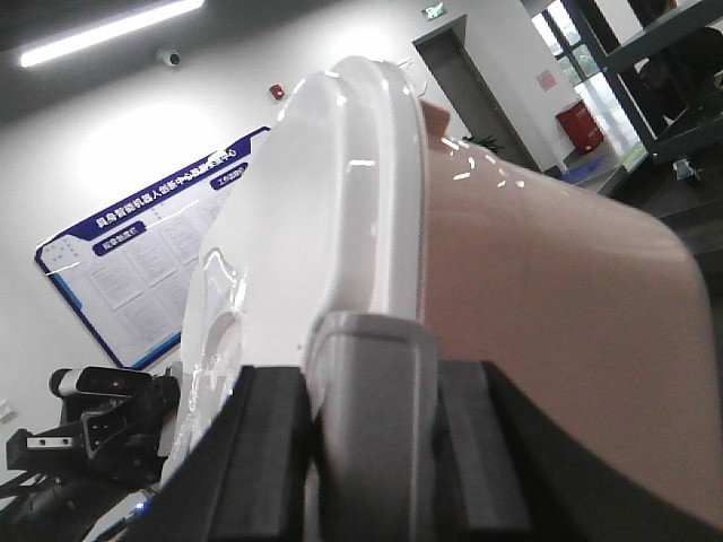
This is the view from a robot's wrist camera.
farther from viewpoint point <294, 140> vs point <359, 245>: point <294, 140>
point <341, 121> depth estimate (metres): 0.157
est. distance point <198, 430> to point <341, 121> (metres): 0.128
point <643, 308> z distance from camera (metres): 0.182
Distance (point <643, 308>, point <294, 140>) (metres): 0.128
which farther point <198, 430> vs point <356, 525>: point <198, 430>
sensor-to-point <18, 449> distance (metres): 0.381
